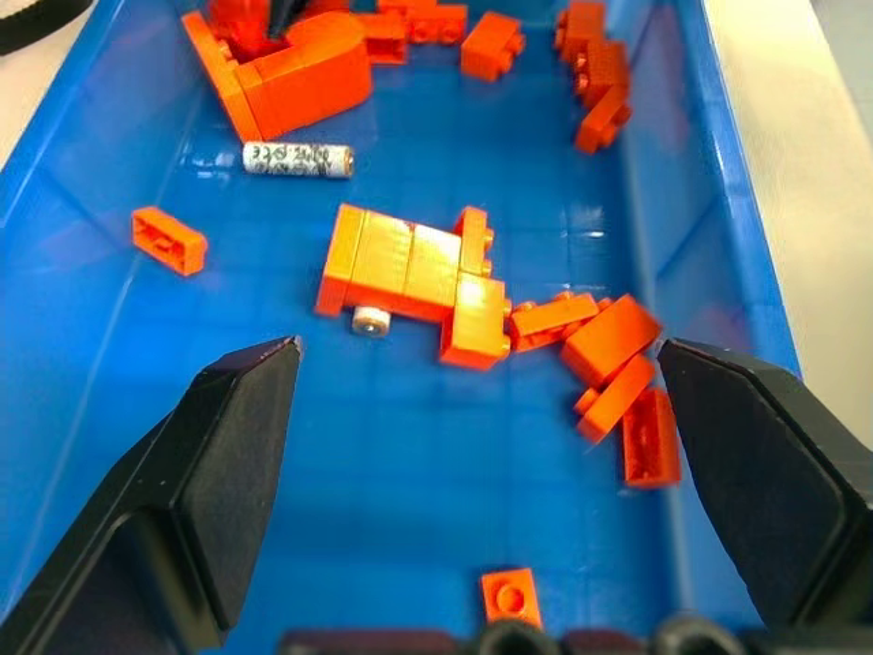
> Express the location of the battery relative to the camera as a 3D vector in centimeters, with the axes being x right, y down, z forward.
[-4.8, -7.0, 22.3]
